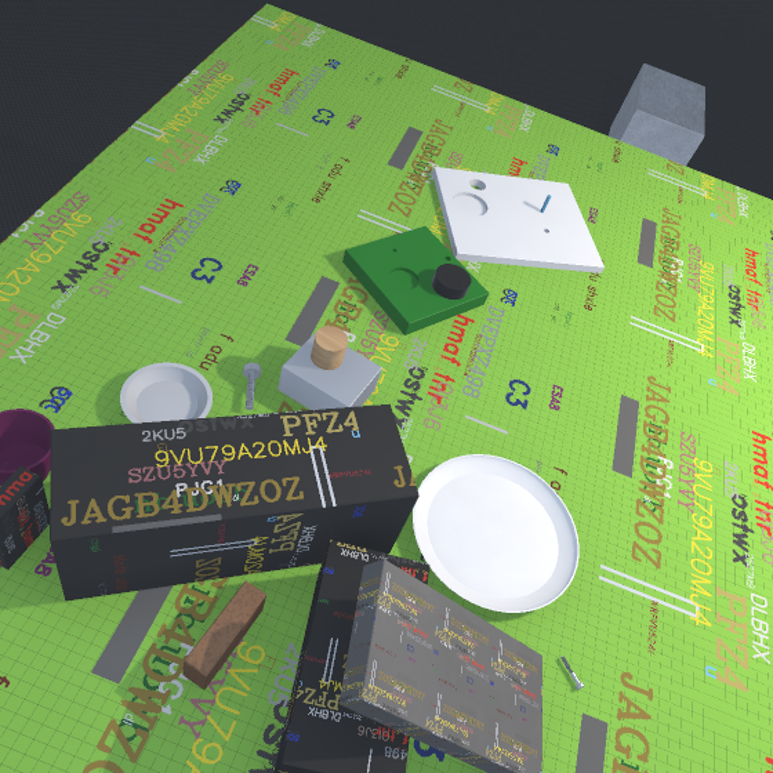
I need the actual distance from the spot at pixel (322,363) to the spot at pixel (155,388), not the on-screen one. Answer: 5.2 inches
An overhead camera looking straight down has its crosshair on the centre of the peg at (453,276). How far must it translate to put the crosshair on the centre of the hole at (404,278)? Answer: 1.8 inches
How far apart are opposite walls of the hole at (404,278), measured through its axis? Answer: 1.2 inches
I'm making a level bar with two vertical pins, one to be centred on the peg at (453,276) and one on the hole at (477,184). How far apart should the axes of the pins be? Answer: 7.5 inches
